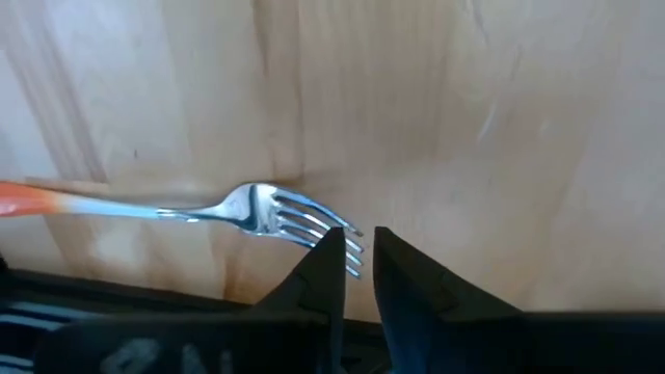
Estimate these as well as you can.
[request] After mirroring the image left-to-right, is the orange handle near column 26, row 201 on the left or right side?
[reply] right
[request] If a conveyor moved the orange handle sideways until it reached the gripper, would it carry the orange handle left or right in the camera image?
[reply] right
